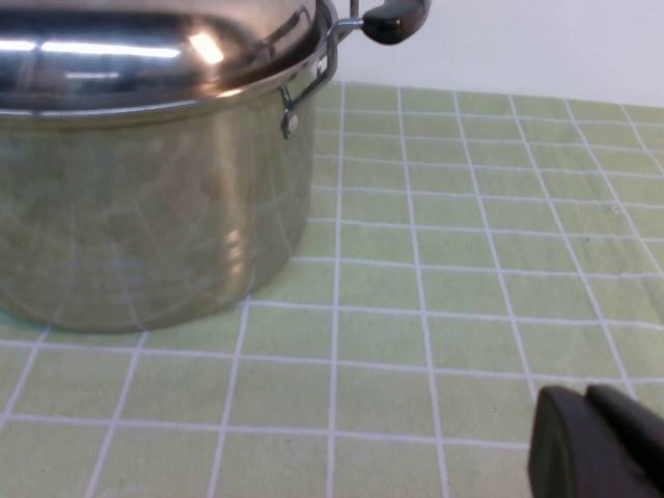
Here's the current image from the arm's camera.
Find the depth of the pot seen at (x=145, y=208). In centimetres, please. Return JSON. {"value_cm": 27.1}
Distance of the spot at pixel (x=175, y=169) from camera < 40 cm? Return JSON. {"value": true}
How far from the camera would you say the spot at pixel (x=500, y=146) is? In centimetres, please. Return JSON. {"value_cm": 48.4}
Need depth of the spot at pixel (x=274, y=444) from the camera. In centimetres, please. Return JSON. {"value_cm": 28.1}
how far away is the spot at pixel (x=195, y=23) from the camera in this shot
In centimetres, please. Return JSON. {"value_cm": 25.4}
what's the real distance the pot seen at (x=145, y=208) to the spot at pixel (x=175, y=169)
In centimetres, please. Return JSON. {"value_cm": 2.2}
